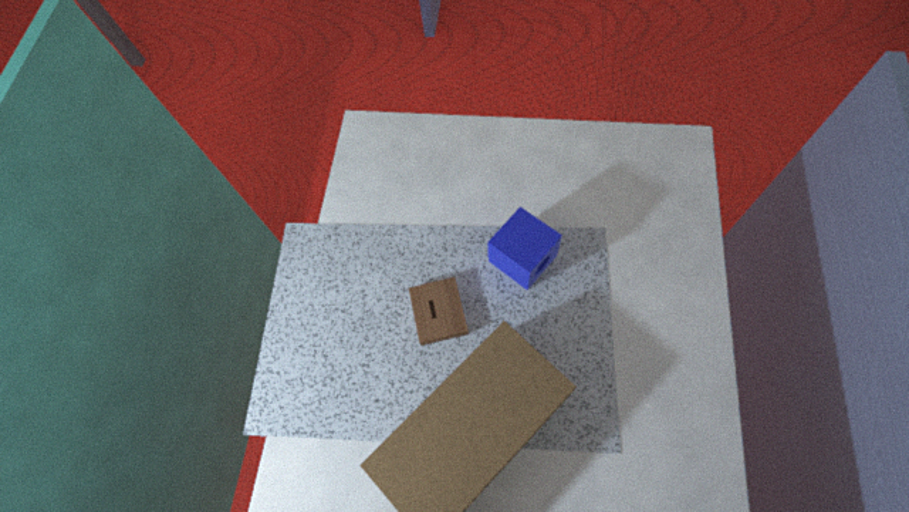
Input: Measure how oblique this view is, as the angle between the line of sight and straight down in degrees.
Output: 24°
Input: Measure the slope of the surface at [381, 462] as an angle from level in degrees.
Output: 0°
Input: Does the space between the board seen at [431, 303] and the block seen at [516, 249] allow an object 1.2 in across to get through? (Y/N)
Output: Y
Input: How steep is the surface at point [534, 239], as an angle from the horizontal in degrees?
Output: 0°
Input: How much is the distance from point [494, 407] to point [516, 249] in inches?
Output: 7.4 in
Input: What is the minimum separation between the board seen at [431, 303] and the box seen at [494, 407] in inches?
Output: 1.1 in
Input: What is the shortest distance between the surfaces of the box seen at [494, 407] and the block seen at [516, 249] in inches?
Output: 2.5 in
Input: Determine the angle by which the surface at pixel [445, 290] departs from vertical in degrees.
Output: 90°
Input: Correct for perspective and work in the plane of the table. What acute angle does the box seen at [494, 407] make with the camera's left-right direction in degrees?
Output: 44°
